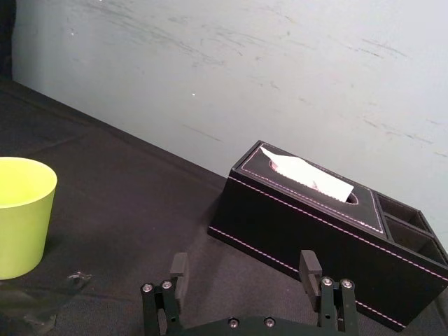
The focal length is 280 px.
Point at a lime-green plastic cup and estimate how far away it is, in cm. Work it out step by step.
Position in the image: (29, 181)
Edge pixels: (28, 159), (28, 271)
Span in the image = 271 - 159 = 112 px
Real span ≈ 9.2 cm
Distance from the camera = focal length * real span / span in the image = 280 * 9.2 / 112 = 23.0 cm
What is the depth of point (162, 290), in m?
0.148
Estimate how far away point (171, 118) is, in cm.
76.1
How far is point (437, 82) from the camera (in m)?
0.537
